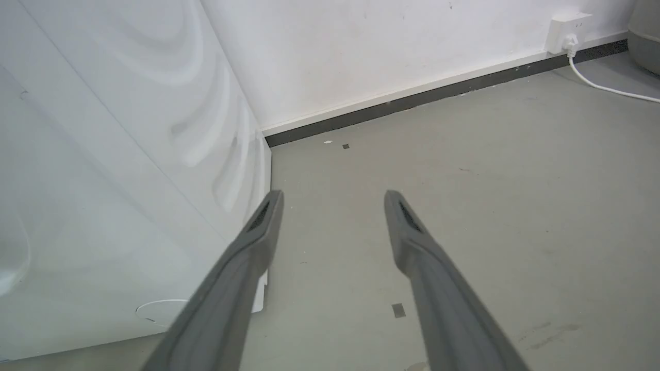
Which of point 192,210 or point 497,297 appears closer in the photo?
point 192,210

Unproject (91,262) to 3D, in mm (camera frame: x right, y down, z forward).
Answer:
(-259, 87, 269)

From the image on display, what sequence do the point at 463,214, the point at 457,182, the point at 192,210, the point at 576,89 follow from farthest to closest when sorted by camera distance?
the point at 576,89, the point at 457,182, the point at 463,214, the point at 192,210

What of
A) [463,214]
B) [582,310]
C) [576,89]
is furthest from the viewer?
[576,89]

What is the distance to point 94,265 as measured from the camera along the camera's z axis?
27.5cm

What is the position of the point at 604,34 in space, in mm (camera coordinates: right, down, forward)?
(828, -446, 704)

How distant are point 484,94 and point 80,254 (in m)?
0.957

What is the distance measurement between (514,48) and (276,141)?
2.488ft

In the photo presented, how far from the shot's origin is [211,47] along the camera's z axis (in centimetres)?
52.0

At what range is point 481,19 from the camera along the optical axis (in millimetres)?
649

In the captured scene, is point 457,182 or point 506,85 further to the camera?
point 506,85

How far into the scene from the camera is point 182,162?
30.5 centimetres

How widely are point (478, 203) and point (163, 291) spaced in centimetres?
56.3

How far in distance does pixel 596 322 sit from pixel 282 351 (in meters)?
0.455

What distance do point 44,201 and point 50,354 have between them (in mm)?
530

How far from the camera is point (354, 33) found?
0.631 metres

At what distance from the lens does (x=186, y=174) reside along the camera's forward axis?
30.6 centimetres

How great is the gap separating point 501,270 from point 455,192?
182 mm

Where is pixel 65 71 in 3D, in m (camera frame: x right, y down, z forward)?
(-0.198, -0.085, 0.182)

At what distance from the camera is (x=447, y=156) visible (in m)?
0.619

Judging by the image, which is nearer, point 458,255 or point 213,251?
point 213,251

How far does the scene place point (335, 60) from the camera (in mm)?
669

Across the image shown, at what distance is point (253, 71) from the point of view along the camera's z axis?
2.158ft
